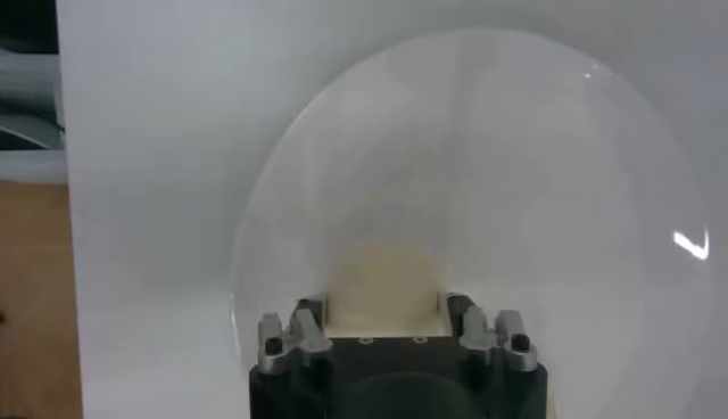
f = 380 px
Input: Please estimate how far the surface at (306,279) lies from the surface at (556,235). (in centimeters) Return JSON.
Output: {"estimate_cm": 16.8}
Input: what is distance of the surface at (306,279) to the camera
(in centimeters) Return JSON.
Output: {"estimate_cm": 22.9}
Input: Please give distance of the surface at (29,65) from the surface at (222,387). (in centimeters) Return JSON.
Output: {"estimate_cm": 73.2}
Input: Does the surface at (222,387) appear deeper in the image than the surface at (29,65)? Return JSON.
Output: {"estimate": false}
